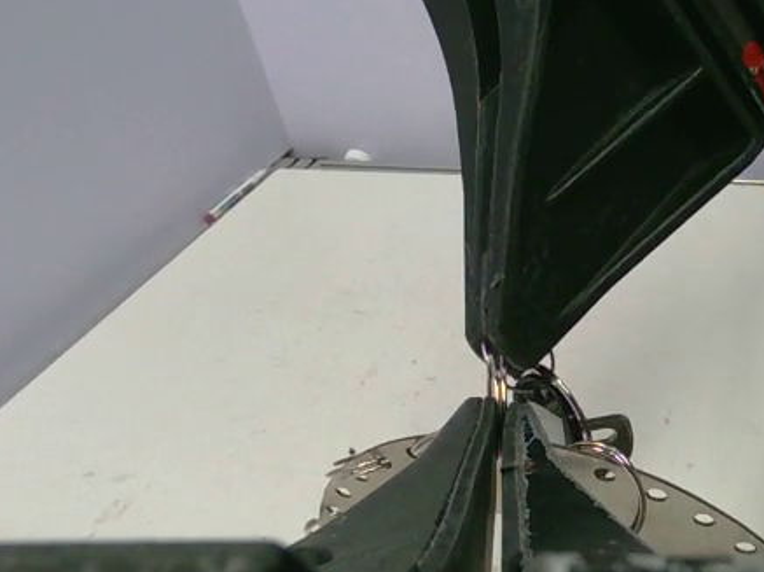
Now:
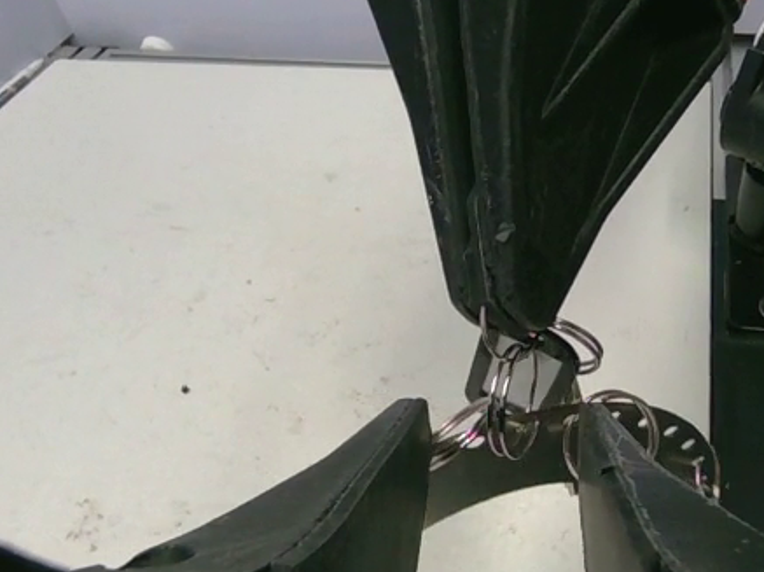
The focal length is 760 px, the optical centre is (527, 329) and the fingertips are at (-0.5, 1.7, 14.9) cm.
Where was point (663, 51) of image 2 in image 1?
[706, 161]
